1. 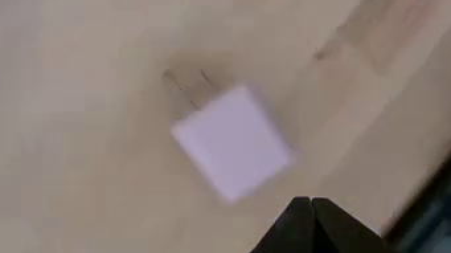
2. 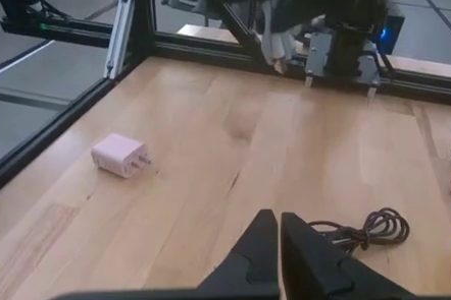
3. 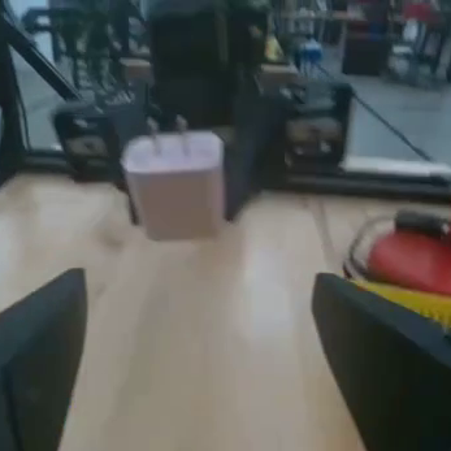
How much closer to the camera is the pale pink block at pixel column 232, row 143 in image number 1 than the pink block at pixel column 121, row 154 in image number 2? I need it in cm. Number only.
16.6
